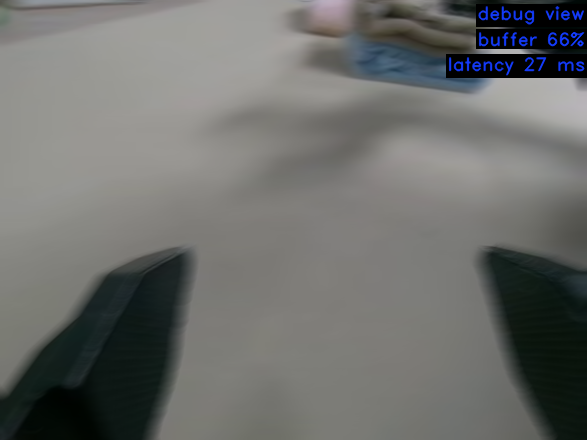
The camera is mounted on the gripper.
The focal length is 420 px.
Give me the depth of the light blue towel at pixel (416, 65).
45.7 cm.
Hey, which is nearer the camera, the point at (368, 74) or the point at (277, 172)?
The point at (277, 172).
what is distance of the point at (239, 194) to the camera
24.7 cm.
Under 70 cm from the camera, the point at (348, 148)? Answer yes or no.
Yes.
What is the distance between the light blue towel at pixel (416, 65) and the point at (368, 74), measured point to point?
5.3 cm.
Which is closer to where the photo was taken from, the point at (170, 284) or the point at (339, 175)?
The point at (170, 284).
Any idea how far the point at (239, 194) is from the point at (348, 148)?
10.6 cm.
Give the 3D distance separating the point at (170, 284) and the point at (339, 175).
20.1 cm.
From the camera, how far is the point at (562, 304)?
7.0 cm.
